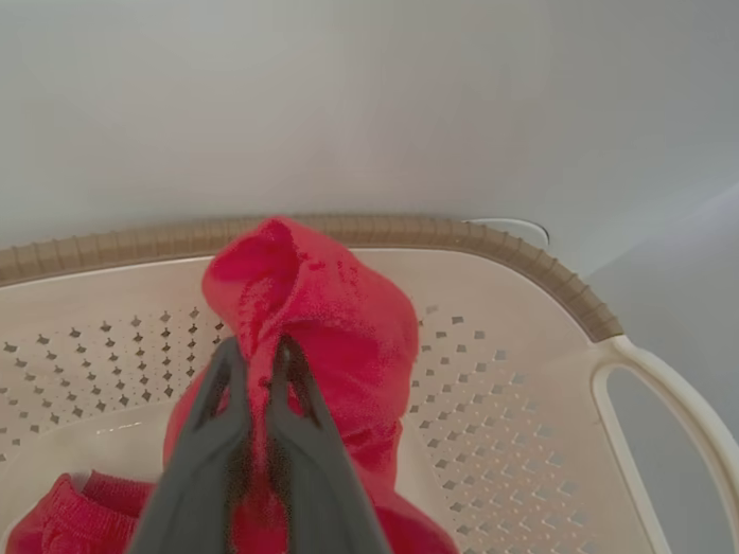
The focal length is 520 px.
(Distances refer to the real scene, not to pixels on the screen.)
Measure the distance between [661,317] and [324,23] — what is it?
46.5 cm

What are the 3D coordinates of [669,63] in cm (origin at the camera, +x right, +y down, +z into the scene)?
(10.3, -7.4, 20.3)

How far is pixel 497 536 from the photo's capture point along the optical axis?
0.751ft

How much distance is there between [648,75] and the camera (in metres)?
0.206

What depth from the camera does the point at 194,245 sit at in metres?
0.203

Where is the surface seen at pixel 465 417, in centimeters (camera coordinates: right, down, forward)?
(4.3, 6.4, 24.3)

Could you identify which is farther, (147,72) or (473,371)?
(473,371)

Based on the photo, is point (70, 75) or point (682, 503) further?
point (682, 503)

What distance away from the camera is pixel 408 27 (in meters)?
0.155

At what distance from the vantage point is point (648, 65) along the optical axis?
7.89 inches

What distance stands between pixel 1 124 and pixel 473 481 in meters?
0.233

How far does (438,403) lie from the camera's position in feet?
0.829

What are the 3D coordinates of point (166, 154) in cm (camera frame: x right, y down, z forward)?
(-7.1, -4.4, 17.5)

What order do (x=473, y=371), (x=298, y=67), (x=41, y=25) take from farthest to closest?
1. (x=473, y=371)
2. (x=298, y=67)
3. (x=41, y=25)

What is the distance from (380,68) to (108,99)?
84 millimetres

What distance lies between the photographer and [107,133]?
0.157m

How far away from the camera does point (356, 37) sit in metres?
0.153

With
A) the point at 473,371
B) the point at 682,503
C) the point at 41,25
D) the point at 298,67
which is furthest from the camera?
the point at 682,503

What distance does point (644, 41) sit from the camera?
0.618 feet

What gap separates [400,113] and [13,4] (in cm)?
12.4

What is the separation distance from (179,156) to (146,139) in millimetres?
15

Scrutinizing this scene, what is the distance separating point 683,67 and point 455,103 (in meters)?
0.082

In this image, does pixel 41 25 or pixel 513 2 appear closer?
pixel 41 25
